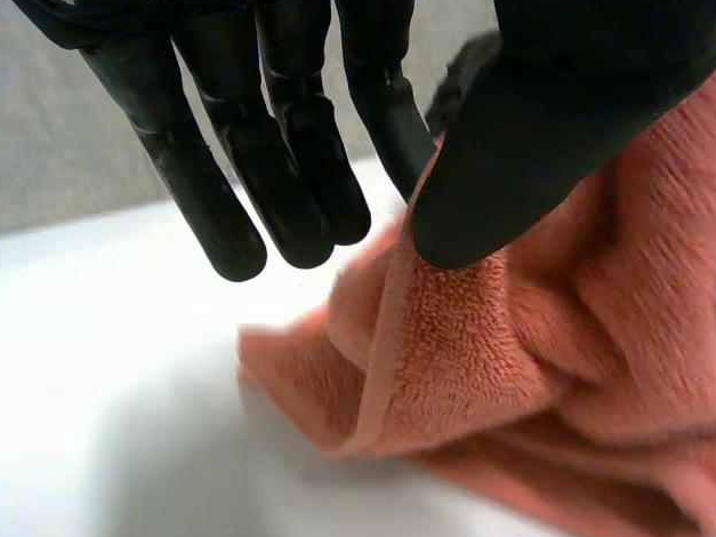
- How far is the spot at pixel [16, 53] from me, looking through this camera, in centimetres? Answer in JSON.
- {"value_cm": 49.4}
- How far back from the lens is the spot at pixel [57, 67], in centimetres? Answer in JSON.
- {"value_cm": 51.6}
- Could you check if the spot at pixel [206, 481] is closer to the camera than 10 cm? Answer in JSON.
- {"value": false}
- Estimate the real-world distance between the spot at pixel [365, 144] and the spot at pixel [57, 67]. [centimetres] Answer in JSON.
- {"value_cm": 44.1}
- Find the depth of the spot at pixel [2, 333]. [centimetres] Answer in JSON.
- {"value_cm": 31.3}
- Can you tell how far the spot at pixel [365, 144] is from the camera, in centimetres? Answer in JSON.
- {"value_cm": 76.9}
